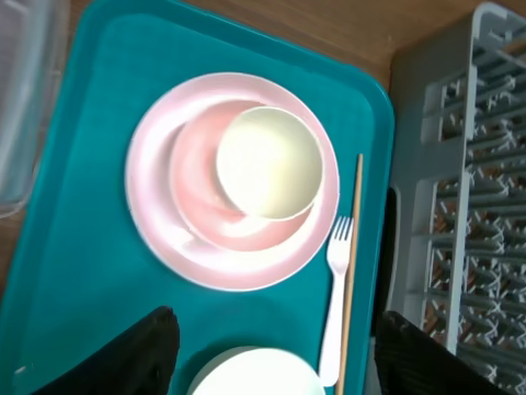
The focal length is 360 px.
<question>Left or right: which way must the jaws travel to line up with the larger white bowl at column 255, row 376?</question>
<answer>left</answer>
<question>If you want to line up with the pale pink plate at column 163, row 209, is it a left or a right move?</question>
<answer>left</answer>
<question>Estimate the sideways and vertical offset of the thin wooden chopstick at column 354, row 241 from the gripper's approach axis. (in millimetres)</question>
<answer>77 mm right and 124 mm down</answer>
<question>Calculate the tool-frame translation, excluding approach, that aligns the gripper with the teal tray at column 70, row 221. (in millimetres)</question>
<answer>160 mm left and 64 mm down</answer>
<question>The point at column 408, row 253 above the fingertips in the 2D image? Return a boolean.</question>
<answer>true</answer>
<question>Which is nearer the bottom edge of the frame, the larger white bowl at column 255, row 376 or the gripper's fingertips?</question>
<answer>the larger white bowl at column 255, row 376</answer>
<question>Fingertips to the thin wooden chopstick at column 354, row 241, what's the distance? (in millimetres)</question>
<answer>about 275 mm</answer>
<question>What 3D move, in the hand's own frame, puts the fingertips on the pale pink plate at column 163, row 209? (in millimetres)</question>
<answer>93 mm left, 63 mm down and 187 mm forward</answer>
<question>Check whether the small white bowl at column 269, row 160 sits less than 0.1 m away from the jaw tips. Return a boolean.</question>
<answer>false</answer>
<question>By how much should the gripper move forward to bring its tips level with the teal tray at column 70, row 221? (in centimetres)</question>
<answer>about 16.7 cm</answer>
